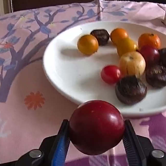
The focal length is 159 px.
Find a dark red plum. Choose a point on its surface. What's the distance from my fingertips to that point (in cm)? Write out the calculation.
Where the fingertips would meet: pixel (95, 126), depth ≈ 13.1 cm
Dark red plum: pixel (96, 127), depth ≈ 9.7 cm
Ahead = object depth − fingertip depth = 9.7 − 13.1 = -3.4 cm
Right of the fingertips ≈ 0.1 cm
Down from the fingertips ≈ -0.8 cm
Total distance = √(ahead² + right² + down²) = √((-3.4)² + 0.1² + (-0.8)²) = 3.5 cm
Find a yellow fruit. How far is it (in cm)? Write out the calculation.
Location: (132, 63)
Opposite edges: (119, 62), (145, 65)
Size in pixels = √((145 − 119)² + (65 − 62)²) = 26 px
Actual size ≈ 4.0 cm
Depth = focal length × actual size ÷ size in pixels = 159 × 4.0 ÷ 26 = 24.5 cm
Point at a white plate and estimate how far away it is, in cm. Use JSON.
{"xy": [62, 72], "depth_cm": 24.5}
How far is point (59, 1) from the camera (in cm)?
97.8
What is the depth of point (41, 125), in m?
0.192
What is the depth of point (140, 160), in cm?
7.5
